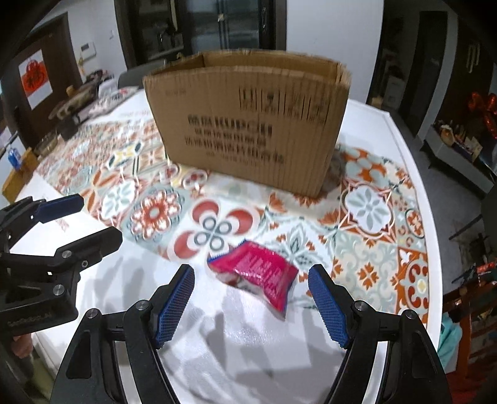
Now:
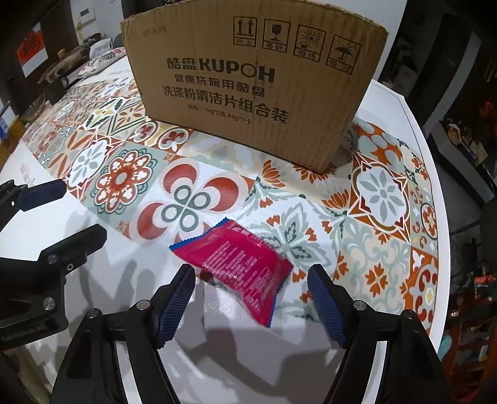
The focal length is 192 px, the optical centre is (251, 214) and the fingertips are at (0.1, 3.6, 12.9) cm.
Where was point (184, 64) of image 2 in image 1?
[202, 120]
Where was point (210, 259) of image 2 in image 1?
[238, 265]
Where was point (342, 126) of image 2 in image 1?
[324, 162]
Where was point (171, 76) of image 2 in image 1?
[191, 129]
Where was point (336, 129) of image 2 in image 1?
[320, 165]
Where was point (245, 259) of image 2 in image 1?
[263, 263]
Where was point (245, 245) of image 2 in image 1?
[262, 254]
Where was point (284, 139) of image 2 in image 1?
[283, 176]
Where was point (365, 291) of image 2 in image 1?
[359, 286]
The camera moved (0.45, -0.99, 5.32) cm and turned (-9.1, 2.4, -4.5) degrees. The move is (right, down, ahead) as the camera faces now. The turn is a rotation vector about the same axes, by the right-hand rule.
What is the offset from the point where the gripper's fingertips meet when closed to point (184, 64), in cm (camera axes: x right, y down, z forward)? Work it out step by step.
In image 1: (202, 120)
Lens distortion: too large to triangulate
Depth ≈ 12.0 cm
Right of the camera ≈ -5.8 cm
Down from the camera ≈ -12.9 cm
From the fingertips = (right, down, depth) − fingertips = (-5.8, -12.9, 12.0) − (0.1, 3.6, 12.9) = (-5.9, -16.5, -0.9) cm
Between the fingers? no
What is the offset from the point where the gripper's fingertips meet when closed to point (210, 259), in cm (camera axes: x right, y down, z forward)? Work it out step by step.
In image 1: (238, 265)
Lens distortion: small
Without the rotation = (238, 265) rotated by (9.1, -2.4, 4.5) degrees = (228, 232)
Disparity in y = 232 − 259 = -27 px
Pixels from centre = 232 − 214 = 18 px
Depth = (focal length × move down − pixels from centre × move ahead) / disparity = (192 × (-0.99) − 18 × 5.32) / (-27) = (-190.08 − 95.76) / (-27) = -285.84 / (-27) = 10.6 cm
Right of the camera = (x − centre x) × depth / focal length = (210 − 251) × 10.6 / 192 = -2.3 cm
Down from the camera = (y − centre y) × depth / focal length = (259 − 214) × 10.6 / 192 = 2.5 cm
From the fingertips = (right, down, depth) − fingertips = (-2.3, 2.5, 10.6) − (0.1, 3.6, 12.9) = (-2.4, -1.1, -2.3) cm
Between the fingers? maybe
